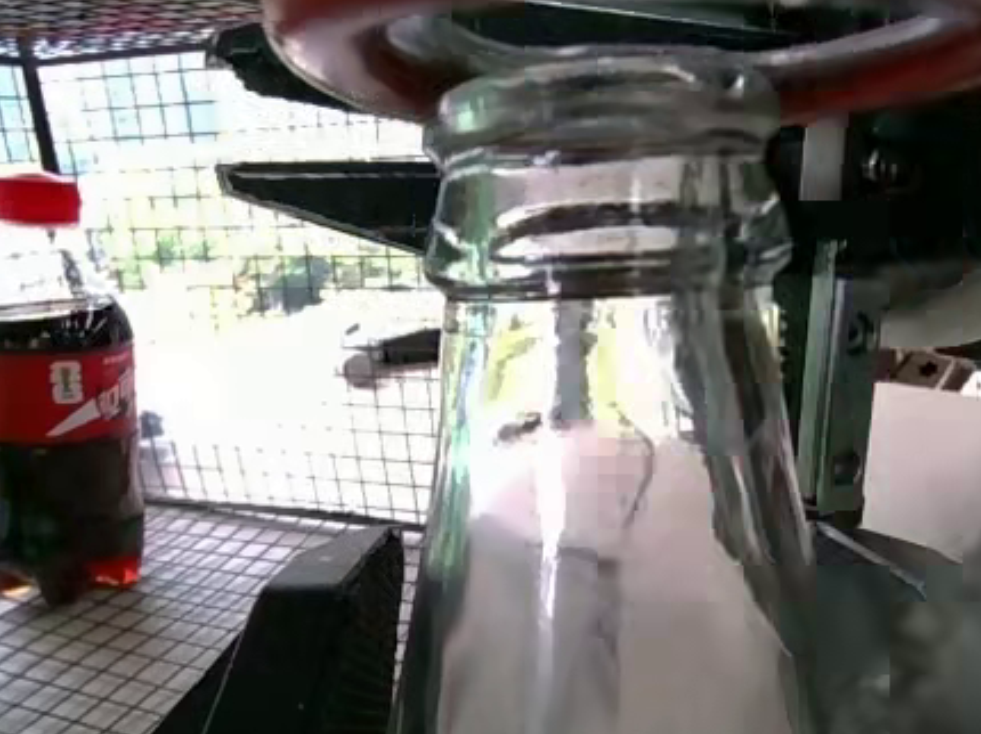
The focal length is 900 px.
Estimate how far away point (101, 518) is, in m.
0.354
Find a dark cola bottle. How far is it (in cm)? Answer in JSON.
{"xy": [51, 418], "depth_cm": 32.8}
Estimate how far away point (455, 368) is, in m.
0.076
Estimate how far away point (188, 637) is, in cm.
33.5
